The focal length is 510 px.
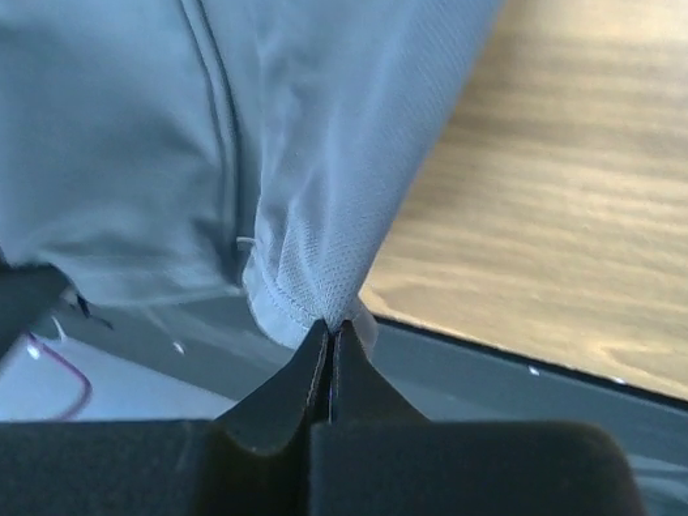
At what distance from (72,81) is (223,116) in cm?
6.6

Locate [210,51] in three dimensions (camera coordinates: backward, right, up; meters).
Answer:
(-0.202, -0.052, 0.081)

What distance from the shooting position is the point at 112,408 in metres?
0.496

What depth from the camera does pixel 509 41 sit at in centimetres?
16.1

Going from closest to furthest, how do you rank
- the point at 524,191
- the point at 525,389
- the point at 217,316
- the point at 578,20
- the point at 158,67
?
the point at 578,20, the point at 524,191, the point at 158,67, the point at 525,389, the point at 217,316

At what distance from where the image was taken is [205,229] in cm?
22.7

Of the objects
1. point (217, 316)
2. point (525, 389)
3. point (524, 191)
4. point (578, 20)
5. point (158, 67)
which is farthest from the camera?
point (217, 316)

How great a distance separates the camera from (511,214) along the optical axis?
0.197 meters

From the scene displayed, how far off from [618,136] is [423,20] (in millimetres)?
74

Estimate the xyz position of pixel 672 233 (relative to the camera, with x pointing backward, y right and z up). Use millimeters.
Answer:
(-175, 115, 9)

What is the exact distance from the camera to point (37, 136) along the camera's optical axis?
0.688ft

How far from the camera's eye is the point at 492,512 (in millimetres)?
29

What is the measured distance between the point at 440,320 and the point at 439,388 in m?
0.052

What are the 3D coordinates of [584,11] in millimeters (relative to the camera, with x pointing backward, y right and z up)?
(-148, 70, 72)

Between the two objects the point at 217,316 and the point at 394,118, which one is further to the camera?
the point at 217,316

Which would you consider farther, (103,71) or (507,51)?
(103,71)

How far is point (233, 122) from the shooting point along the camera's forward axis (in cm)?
21.5

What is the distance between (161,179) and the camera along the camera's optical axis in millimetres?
222

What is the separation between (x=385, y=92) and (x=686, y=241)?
117 mm

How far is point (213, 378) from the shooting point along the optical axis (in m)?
0.375

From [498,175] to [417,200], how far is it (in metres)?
0.035

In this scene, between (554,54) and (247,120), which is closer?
(554,54)

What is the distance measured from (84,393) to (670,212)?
51.6 centimetres
